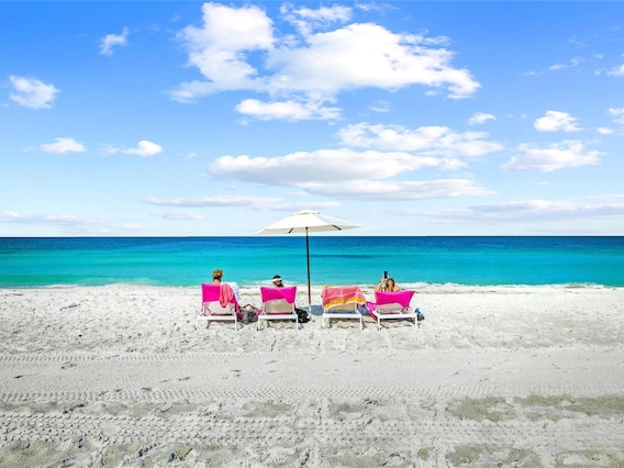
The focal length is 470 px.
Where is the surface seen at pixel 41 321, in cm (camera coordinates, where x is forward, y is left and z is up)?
(886, 510, -165)

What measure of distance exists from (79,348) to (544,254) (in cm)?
4872

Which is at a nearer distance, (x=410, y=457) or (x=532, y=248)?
(x=410, y=457)

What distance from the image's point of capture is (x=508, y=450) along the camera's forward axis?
12.4 feet

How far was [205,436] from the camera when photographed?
4055 millimetres

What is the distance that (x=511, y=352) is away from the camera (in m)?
6.68

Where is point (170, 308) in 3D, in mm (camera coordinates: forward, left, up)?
(10098, 3040, -1603)

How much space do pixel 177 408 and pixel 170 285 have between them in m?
17.0

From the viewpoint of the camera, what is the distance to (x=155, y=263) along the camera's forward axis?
115 feet

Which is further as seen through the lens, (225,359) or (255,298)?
(255,298)

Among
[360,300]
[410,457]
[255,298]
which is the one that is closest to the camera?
[410,457]

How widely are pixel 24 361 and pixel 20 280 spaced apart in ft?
60.4

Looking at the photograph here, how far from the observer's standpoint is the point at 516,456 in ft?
12.1

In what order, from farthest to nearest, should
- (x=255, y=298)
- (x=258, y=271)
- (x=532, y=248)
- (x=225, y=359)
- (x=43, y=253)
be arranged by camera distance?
1. (x=532, y=248)
2. (x=43, y=253)
3. (x=258, y=271)
4. (x=255, y=298)
5. (x=225, y=359)

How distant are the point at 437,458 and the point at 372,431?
2.12 ft

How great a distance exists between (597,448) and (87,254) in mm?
52173

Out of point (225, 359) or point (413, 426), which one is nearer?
point (413, 426)

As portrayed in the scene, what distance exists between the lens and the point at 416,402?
4.77 metres

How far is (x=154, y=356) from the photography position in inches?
258

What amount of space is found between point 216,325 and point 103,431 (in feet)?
14.0

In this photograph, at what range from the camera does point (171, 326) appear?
8327 mm

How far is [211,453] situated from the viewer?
378cm

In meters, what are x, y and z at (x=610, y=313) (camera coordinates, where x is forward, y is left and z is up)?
(9.29, -5.96, -1.60)
